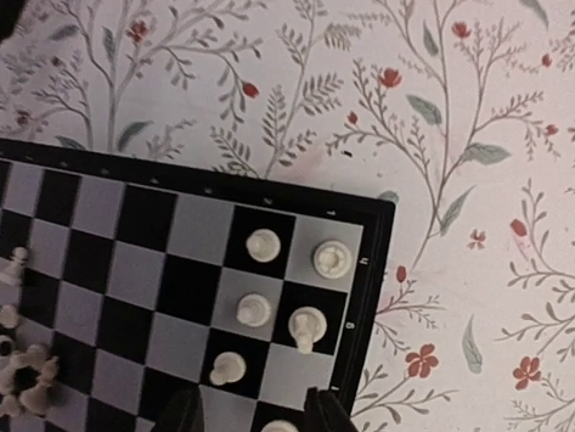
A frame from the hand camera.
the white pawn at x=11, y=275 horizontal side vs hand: Left.
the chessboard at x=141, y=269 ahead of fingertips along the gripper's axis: 0.114 m.
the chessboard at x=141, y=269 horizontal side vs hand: Left.
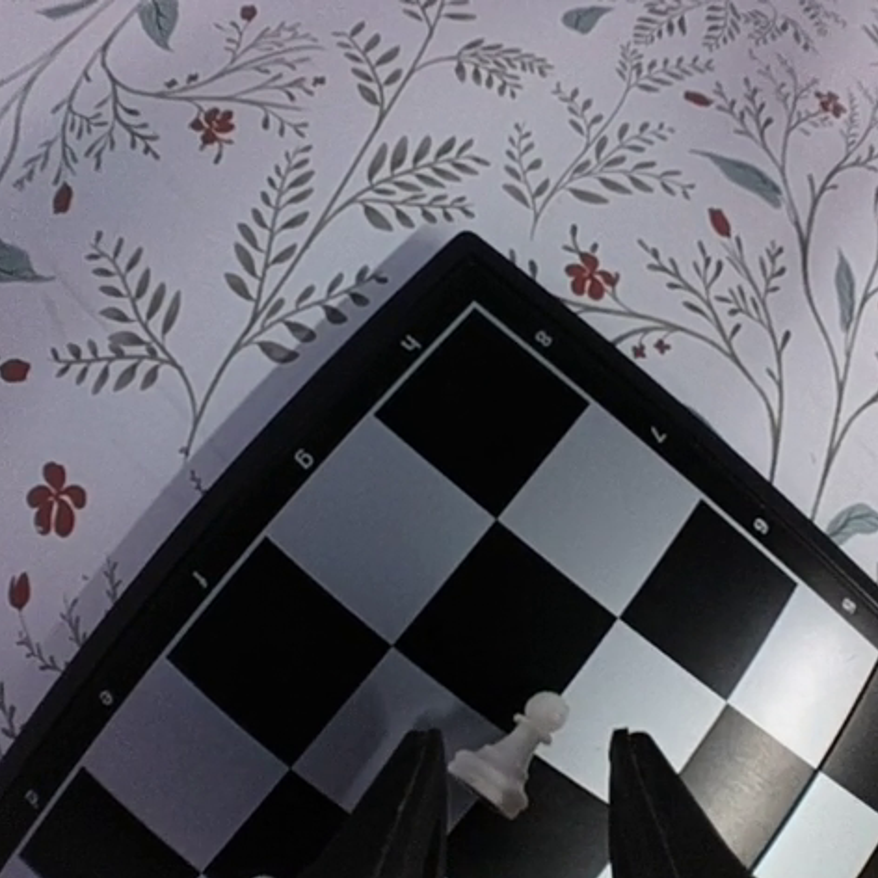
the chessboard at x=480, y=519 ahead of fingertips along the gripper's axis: 0.041 m.
